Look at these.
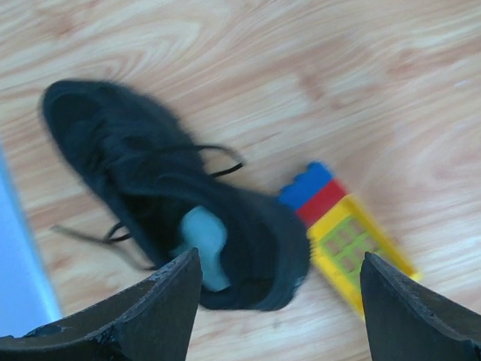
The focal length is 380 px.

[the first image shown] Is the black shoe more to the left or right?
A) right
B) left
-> B
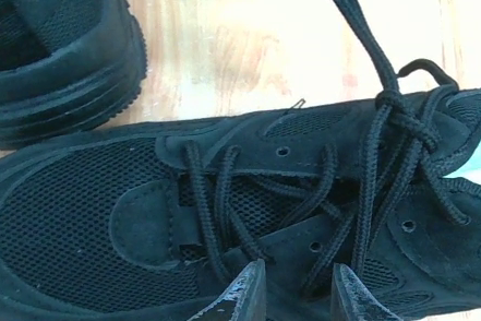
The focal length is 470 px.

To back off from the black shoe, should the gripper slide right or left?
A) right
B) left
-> A
